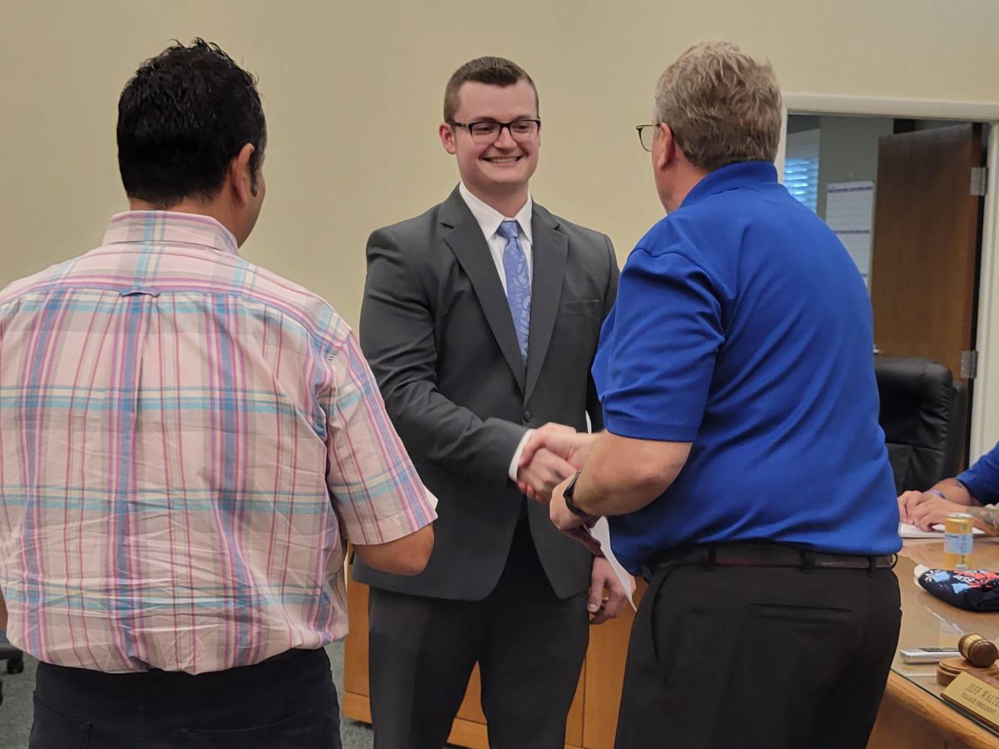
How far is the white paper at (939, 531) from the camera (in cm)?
244.7
